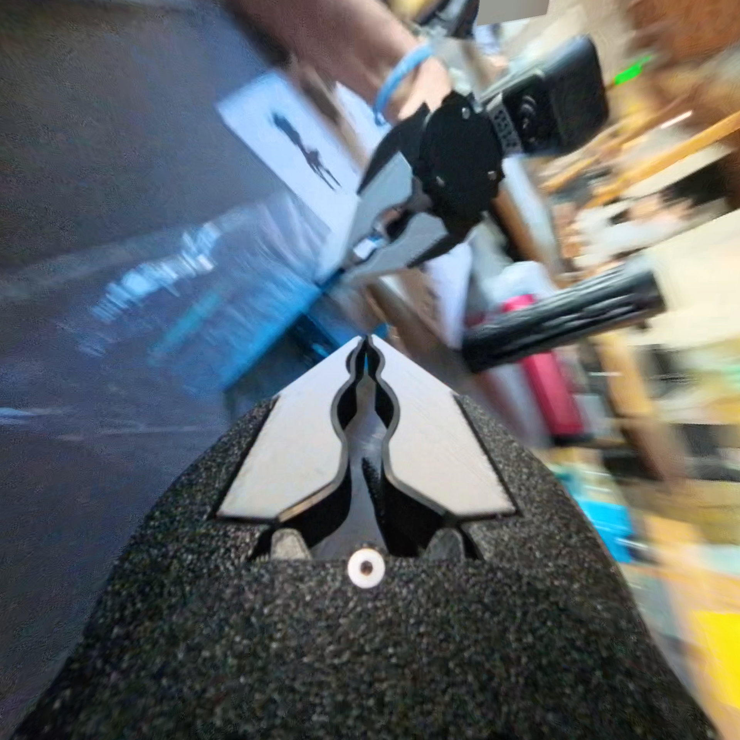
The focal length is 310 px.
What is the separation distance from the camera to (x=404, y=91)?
26.5 cm

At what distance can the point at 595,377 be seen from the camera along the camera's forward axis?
1469mm

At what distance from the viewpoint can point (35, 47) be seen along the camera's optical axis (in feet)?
0.487

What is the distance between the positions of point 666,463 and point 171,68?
1.836m

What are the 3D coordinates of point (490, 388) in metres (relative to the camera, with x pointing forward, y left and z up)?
(0.384, -0.149, -0.023)

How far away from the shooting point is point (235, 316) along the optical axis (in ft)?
0.594

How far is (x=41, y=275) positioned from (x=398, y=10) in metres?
1.546

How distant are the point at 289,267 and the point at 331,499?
0.189 metres

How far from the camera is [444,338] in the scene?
0.345 m

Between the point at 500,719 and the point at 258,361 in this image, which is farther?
the point at 258,361

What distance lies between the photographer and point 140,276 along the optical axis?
152 millimetres

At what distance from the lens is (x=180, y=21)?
0.217 m

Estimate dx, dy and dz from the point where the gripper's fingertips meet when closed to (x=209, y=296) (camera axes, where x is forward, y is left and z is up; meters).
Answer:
(0.021, 0.089, 0.026)

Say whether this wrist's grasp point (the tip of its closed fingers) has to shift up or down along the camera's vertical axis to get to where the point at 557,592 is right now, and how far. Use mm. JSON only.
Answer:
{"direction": "down", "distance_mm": 52}

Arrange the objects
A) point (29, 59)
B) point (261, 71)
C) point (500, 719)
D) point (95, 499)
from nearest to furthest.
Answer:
point (500, 719) < point (95, 499) < point (29, 59) < point (261, 71)

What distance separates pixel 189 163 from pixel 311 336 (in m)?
0.128

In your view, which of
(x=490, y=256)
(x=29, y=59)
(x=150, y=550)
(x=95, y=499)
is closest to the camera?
(x=150, y=550)

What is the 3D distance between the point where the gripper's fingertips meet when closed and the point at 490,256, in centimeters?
50.0

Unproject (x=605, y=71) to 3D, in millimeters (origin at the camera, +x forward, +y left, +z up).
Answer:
(4137, -3135, 3978)

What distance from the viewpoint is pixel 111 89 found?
0.554 feet

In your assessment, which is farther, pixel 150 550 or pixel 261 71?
pixel 261 71

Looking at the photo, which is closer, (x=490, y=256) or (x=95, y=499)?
(x=95, y=499)

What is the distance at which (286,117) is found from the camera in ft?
0.885

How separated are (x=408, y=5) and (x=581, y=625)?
290.8 centimetres

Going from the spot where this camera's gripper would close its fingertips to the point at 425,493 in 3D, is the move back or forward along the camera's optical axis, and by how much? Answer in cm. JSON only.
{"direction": "back", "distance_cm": 8.5}

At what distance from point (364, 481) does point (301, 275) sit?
6.01 inches

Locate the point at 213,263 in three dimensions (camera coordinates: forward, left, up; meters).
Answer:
(0.181, 0.091, 0.062)
